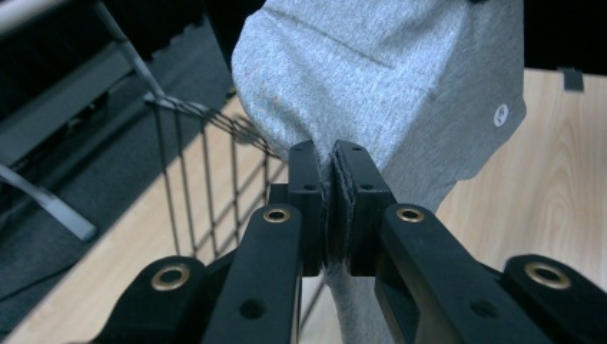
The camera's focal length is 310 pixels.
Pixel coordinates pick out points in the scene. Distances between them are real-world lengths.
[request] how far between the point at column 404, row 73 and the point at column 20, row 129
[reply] 65 inches
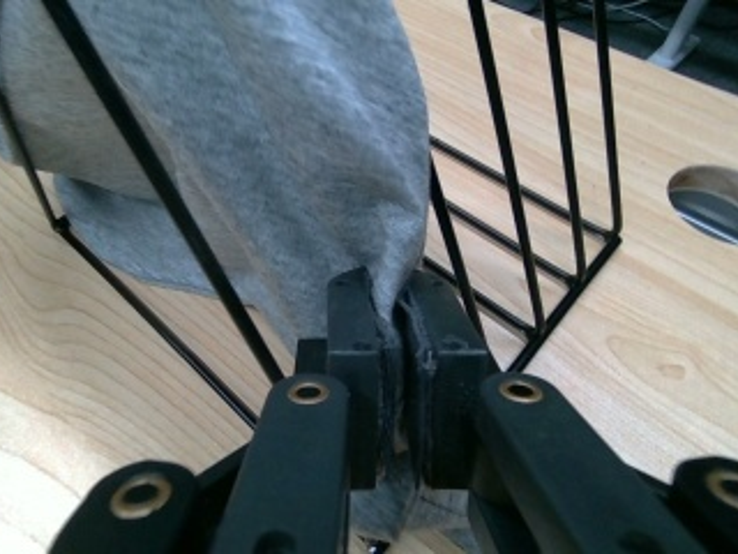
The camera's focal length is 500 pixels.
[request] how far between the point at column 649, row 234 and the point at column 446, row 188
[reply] 4 inches
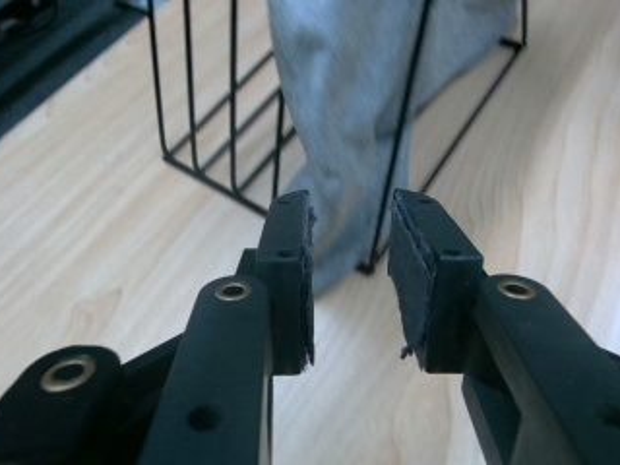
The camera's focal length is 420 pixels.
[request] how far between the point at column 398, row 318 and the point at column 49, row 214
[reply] 9 inches
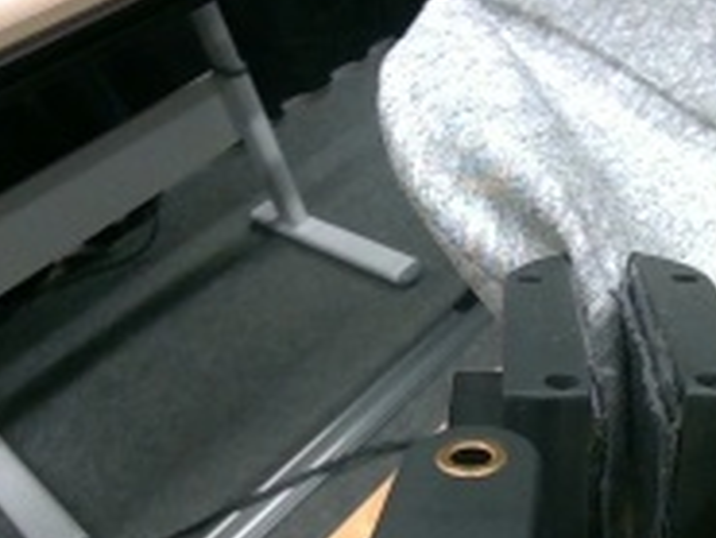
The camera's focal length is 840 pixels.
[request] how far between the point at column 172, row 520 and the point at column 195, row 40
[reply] 45 inches
